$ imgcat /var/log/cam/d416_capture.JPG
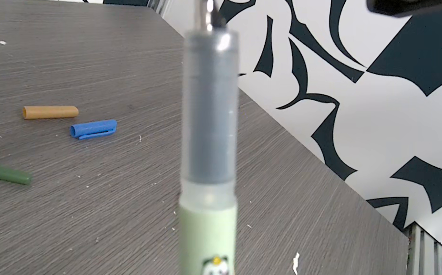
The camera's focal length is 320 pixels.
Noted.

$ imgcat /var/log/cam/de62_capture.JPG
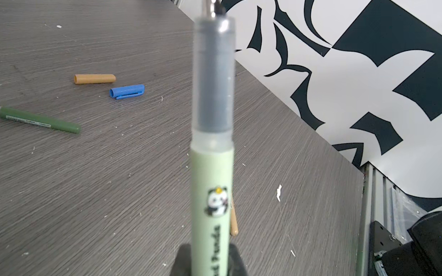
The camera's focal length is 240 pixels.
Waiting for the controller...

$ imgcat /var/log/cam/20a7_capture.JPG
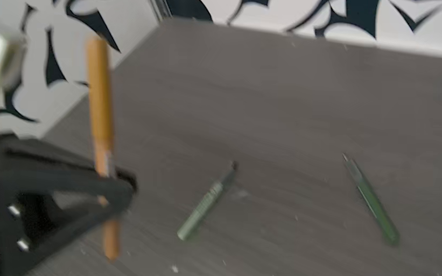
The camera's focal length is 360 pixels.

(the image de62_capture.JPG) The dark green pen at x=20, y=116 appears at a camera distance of 25.3 cm.
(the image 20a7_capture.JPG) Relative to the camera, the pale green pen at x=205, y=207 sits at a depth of 49.0 cm.
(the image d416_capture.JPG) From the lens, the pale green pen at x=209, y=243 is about 5.7 cm away.
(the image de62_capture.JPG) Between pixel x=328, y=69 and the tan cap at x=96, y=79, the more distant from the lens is pixel x=328, y=69.
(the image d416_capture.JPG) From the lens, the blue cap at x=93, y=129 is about 36.7 cm away.
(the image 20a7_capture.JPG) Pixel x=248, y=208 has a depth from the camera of 47.2 cm.
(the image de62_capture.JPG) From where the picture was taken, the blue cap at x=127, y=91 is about 36.3 cm away.
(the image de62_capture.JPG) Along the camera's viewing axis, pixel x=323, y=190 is 48.3 cm out.
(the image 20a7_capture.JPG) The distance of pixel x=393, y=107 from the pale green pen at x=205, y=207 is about 29.5 cm.
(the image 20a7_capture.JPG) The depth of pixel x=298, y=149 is 50.8 cm.
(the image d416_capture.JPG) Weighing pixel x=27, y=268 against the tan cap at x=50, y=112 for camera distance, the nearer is pixel x=27, y=268.
